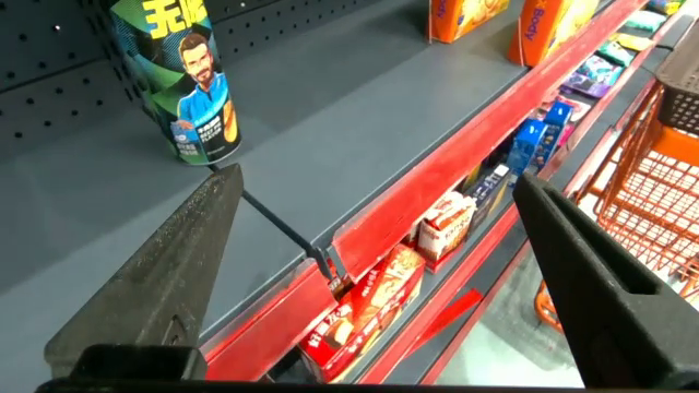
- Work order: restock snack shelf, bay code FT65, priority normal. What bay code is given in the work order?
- FT65
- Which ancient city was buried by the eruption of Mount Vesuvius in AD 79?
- The Roman city of Pompeii was buried by the eruption.
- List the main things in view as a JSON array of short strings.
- ["cylindrical snack container", "orange boxes", "red box", "blue packages", "grey shelves with red edges", "orange shopping cart", "black gripper jaws"]
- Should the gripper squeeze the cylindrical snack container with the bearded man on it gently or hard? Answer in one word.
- Gently
- Work out how far point column 182, row 79 is from the camera's viewpoint. (Unit: inches)
- 10.7 in
- What's the depth to the can seen at column 181, row 75? (Unit: inches)
- 10.6 in
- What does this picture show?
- Two black gripper jaws are in front of store shelves with red edges, holding a cylindrical snack container and various packaged goods, with an orange shopping cart off to the right.
